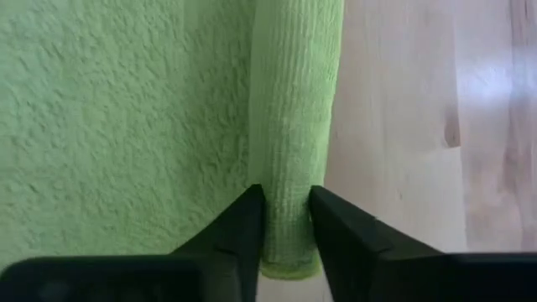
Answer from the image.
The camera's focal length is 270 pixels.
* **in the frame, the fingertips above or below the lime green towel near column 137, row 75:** below
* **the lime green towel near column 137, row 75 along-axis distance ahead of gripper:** 0.9 inches
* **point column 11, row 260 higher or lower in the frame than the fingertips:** lower
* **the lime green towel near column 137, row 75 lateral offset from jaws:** 2.6 inches to the left
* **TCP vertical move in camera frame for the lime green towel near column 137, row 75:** up
